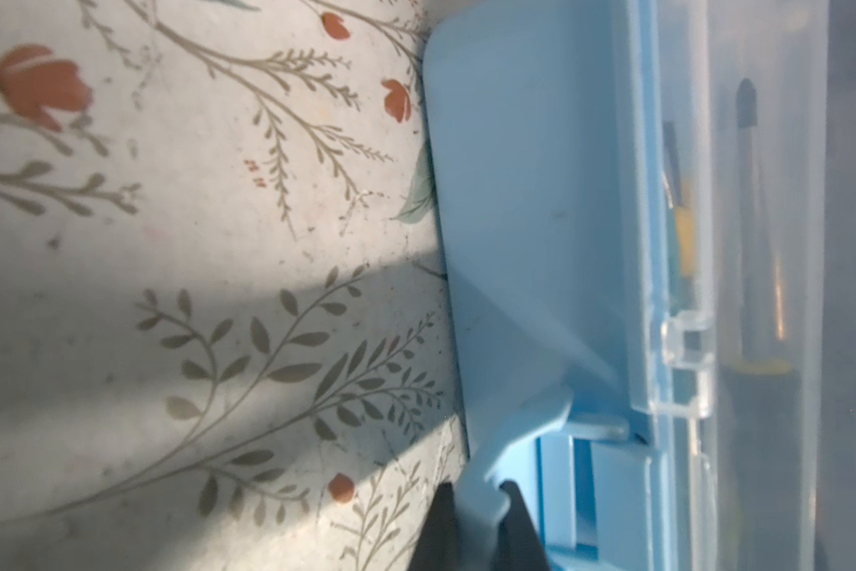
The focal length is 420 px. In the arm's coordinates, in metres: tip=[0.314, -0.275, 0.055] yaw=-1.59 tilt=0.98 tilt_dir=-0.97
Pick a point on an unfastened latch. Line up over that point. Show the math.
Unfastened latch: pixel (525, 433)
Where the gripper would land: (360, 461)
Error right in the image ≈ 0.011 m
Error up in the image ≈ 0.014 m
Image right, in the arm's axes = (cos(yaw), sin(yaw)) = (cos(-1.59), sin(-1.59)) = (-0.019, -1.000)
Image up, in the arm's axes = (-sin(yaw), cos(yaw)) = (1.000, -0.019)
Move = error right · image right + error up · image up = 0.011 · (-0.019, -1.000) + 0.014 · (1.000, -0.019) = (0.014, -0.011) m
Target = tip + move = (0.314, -0.275) + (0.014, -0.011) = (0.328, -0.286) m
Length of the move = √(0.014² + (-0.011)²) = 0.018 m
Lined up to begin with (within 0.02 m)? 0.018 < 0.02, so yes
